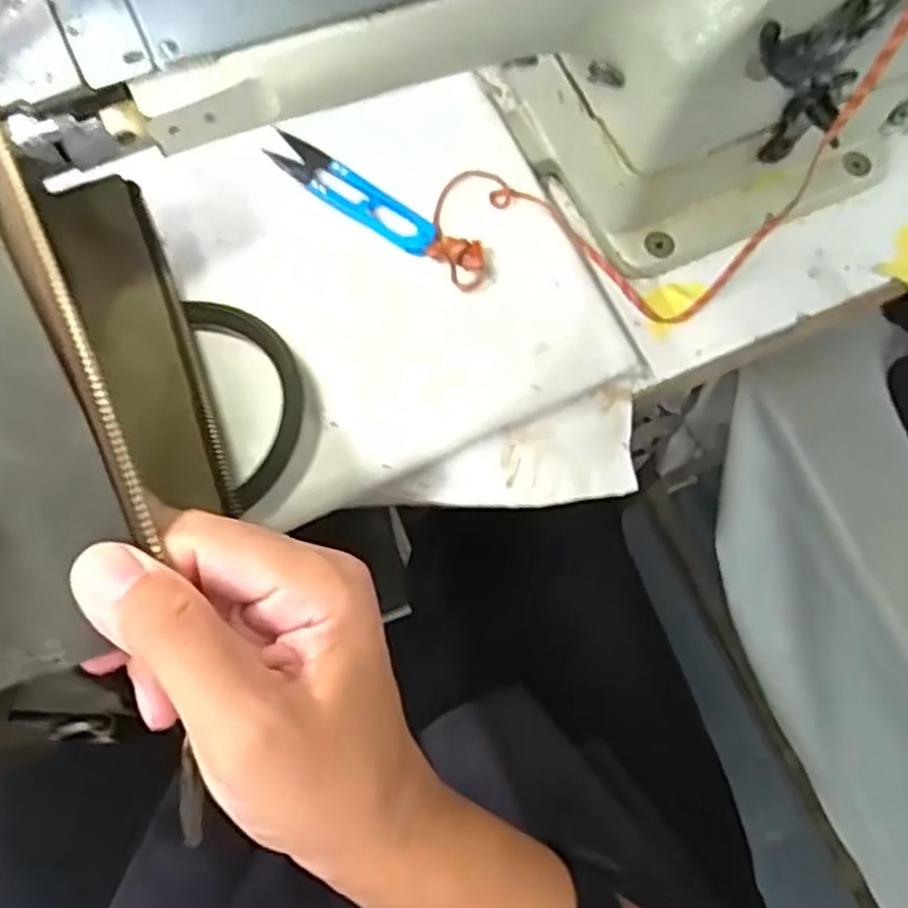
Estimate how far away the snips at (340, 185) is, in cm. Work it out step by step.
Edges: (264, 149), (427, 253)
Physical span ≈ 9.4 cm
Span in pixels = √((427 - 264)² + (253 - 149)²) = 193 px
Focal length ≈ 790 px
Depth = focal length · physical span / span in pixels = 790 · 9.4 / 193 = 38.5 cm
